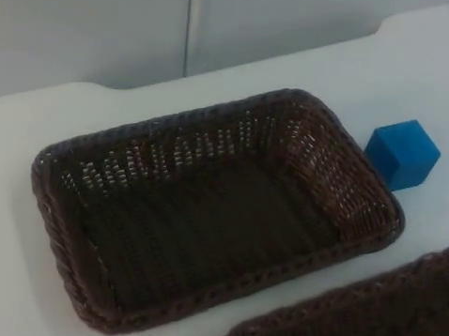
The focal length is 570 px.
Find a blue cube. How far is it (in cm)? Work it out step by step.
Pixel: (401, 153)
Edges: (383, 126), (422, 181)
Apparent span = sqrt((422 - 383)**2 + (181 - 126)**2) = 67 px
Actual span ~ 7.2 cm
Distance = focal length * actual span / apparent span = 570 * 7.2 / 67 = 61.3 cm
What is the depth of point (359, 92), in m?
0.70
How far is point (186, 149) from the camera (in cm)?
56.0
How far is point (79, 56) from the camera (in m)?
0.64
